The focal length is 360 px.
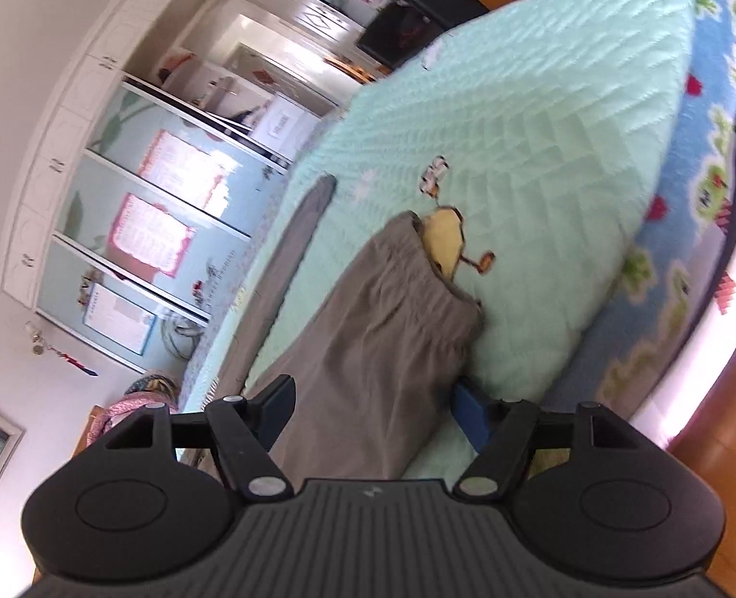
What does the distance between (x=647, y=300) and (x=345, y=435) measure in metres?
0.158

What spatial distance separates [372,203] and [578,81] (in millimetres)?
228

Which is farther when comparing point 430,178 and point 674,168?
point 430,178

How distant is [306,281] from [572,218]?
33.4 centimetres

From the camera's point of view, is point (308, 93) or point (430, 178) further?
point (308, 93)

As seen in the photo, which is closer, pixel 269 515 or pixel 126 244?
pixel 269 515

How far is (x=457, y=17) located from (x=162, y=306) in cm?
267.4

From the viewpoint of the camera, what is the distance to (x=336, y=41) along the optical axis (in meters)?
2.457

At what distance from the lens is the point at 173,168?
2.193 metres

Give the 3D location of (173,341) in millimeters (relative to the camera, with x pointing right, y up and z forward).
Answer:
(-1585, -348, 2617)

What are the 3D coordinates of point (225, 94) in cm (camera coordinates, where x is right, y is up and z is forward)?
(-115.4, 163.5, 239.2)

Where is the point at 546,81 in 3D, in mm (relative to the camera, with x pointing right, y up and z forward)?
(99, 122, 156)

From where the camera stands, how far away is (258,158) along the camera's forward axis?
2.358m

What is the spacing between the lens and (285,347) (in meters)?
0.373

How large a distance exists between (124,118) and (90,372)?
1.923m

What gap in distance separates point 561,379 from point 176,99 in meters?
2.793

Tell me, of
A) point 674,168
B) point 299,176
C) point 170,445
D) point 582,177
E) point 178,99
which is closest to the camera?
point 170,445

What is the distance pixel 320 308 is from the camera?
28.2 centimetres

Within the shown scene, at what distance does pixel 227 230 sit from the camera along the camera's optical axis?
8.059 feet

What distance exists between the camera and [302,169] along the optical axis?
0.981 m

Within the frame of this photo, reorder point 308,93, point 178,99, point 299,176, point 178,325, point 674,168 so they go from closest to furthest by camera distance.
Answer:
1. point 674,168
2. point 299,176
3. point 178,99
4. point 178,325
5. point 308,93

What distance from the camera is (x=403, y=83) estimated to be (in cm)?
41.5

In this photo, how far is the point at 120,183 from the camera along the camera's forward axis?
2086 mm
